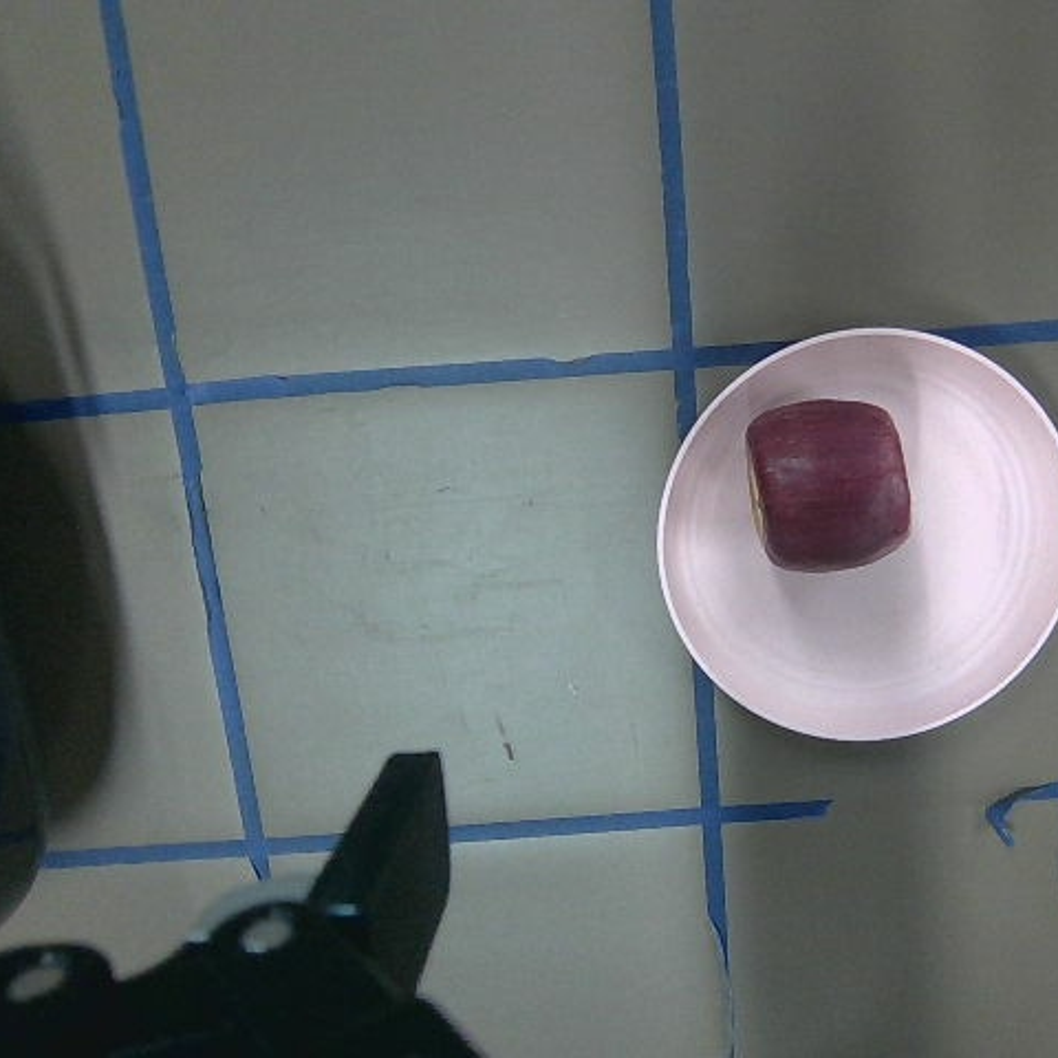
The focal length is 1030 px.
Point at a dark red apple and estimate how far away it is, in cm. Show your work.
Pixel: (829, 494)
Endpoints: (816, 399), (840, 567)
Span in pixels = sqrt((840 - 816)^2 + (567 - 399)^2) = 170 px
Actual span ≈ 7.2 cm
Depth = focal length * actual span / span in pixels = 1030 * 7.2 / 170 = 43.6 cm
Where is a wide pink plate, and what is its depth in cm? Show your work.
Pixel: (889, 649)
Endpoints: (718, 685), (1019, 384)
Span in pixels = sqrt((1019 - 718)^2 + (685 - 384)^2) = 426 px
Actual span ≈ 19.6 cm
Depth = focal length * actual span / span in pixels = 1030 * 19.6 / 426 = 47.4 cm
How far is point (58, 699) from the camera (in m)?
0.517
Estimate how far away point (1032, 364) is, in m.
0.487
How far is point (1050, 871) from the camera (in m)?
0.550
